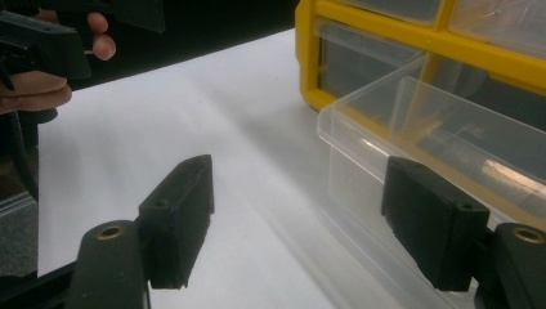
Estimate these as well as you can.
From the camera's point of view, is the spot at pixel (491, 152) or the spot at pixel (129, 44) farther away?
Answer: the spot at pixel (129, 44)
